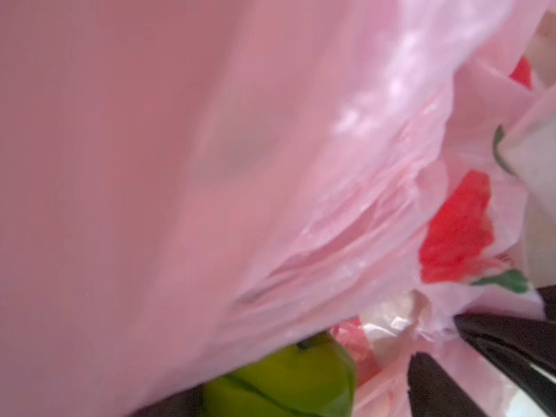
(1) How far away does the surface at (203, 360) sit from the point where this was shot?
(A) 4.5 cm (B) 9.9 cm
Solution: (B)
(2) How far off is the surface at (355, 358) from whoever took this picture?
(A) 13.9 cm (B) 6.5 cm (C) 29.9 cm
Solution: (A)
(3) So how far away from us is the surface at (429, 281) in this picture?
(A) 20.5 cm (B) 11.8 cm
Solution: (B)
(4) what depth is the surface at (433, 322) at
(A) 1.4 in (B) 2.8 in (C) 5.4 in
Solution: (C)
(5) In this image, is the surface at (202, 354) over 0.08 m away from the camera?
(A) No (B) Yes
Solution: (B)
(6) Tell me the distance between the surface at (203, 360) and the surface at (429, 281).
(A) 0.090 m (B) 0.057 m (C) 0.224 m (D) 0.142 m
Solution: (A)
